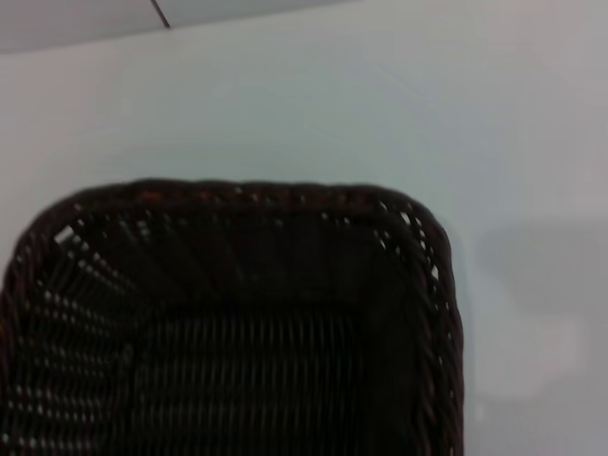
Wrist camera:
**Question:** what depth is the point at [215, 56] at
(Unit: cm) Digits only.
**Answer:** 51.6

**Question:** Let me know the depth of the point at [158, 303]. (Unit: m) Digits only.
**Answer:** 0.415

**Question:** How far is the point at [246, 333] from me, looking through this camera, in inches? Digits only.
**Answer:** 15.9

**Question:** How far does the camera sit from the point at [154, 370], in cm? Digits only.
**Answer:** 40.2

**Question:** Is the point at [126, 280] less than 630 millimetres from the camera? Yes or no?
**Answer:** Yes.

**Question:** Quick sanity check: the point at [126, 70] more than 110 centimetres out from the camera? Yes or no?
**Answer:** No.

